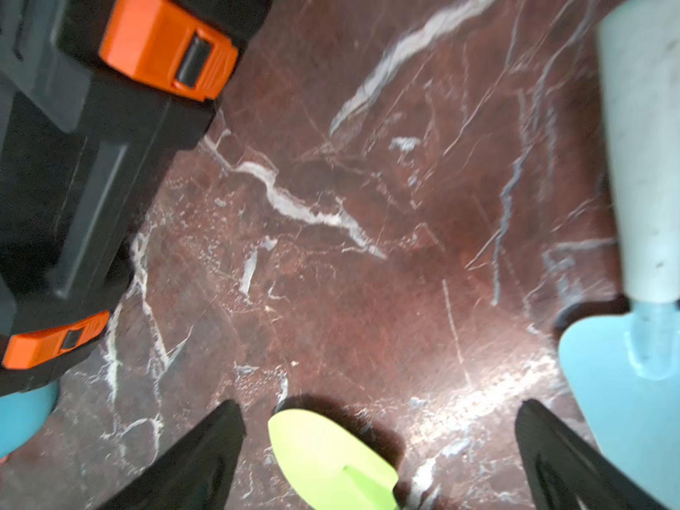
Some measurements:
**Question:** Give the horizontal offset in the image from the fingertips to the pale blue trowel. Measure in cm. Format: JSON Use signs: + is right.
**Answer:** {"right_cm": 13.3}

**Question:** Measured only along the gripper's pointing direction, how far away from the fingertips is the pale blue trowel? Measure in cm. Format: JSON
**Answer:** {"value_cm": 2.9}

